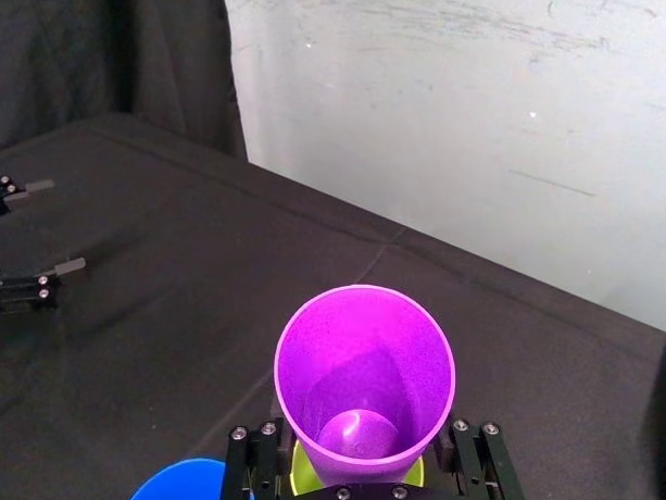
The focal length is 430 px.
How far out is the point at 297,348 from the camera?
0.543 ft

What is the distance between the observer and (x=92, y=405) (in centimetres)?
31.9

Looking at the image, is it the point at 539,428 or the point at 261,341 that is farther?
the point at 261,341

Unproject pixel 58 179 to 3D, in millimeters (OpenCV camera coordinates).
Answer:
(-369, -94, 571)

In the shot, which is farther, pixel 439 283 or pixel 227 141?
pixel 227 141

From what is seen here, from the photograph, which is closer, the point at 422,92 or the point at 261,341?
the point at 261,341

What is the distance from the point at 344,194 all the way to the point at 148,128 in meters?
0.392

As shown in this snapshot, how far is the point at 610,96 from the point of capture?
507 millimetres

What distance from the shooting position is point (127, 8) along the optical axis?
27.00 inches

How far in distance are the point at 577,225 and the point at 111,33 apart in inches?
30.47

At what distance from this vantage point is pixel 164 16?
0.708 meters

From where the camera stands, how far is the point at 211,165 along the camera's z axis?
0.583 m

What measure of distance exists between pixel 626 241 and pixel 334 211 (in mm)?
414

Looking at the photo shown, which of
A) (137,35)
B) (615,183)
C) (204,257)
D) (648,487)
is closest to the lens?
(648,487)

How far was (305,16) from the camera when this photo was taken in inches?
28.49

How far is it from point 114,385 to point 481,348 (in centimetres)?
29.4

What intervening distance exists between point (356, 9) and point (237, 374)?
578mm

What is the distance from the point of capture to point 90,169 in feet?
1.931

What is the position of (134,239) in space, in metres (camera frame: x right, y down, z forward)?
(-0.218, -0.011, 0.469)

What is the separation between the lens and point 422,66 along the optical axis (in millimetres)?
639

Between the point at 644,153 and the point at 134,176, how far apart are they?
2.116 ft

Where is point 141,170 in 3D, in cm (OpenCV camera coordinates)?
(-26.0, -10.9, 58.2)

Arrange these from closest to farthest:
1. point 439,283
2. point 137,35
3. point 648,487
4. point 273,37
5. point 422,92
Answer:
point 648,487, point 439,283, point 422,92, point 137,35, point 273,37
